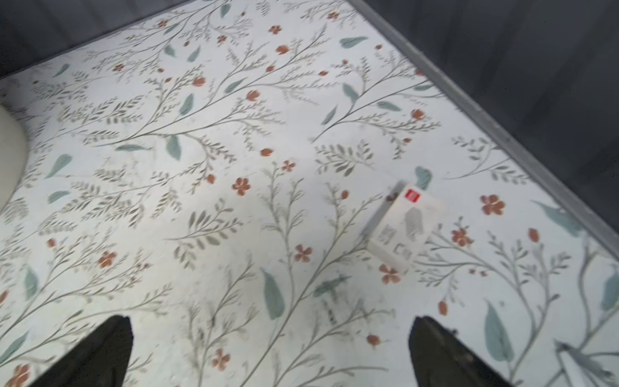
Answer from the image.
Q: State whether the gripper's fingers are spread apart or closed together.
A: The gripper's fingers are spread apart.
Q: how far away is the spot at pixel x=1, y=375 from the spot at pixel x=546, y=128
Answer in mm.
A: 478
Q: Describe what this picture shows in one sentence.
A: A small white object with red markings lies on a white surface patterned with leafy branches and small reddish flowers, with dark gripper fingers at the bottom edge and dark grey panels at the upper corners.
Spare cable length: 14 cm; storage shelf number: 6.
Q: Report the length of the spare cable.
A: The spare cable is 14 cm long.
Q: How far from the spot at pixel x=425, y=326 is the small white box at pixel x=406, y=228, in mm?
A: 121
Q: The small white box at pixel x=406, y=228 and the spot at pixel x=18, y=195: which one is nearer to the camera?
A: small white box at pixel x=406, y=228
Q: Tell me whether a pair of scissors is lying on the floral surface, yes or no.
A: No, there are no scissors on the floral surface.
Q: If I'm looking through this camera, how far away is the spot at pixel x=537, y=21, in mm?
A: 245
